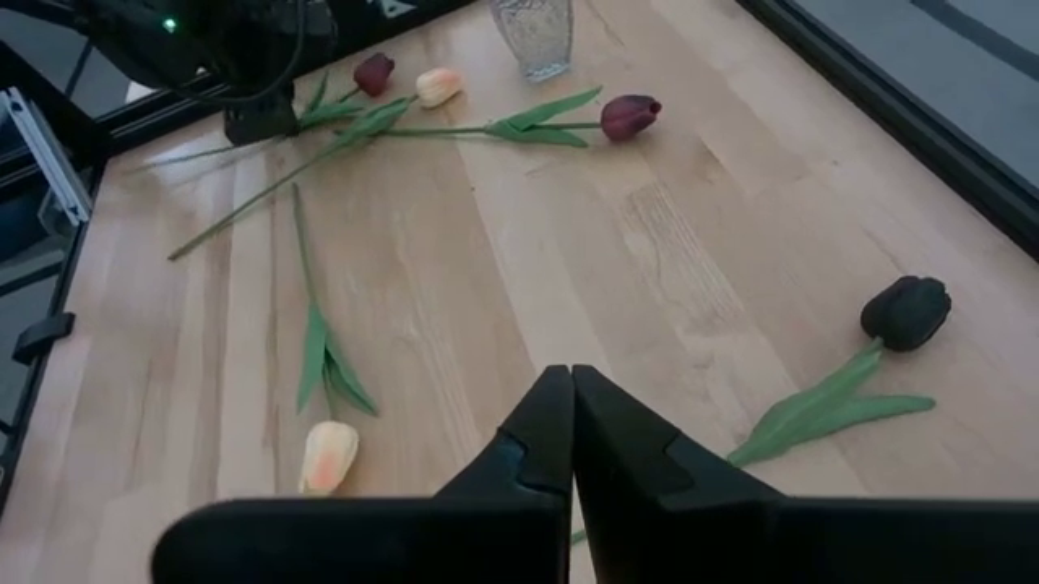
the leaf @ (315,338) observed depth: 38.9 cm
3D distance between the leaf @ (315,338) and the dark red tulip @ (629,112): 29.8 cm
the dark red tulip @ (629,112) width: 4.5 cm
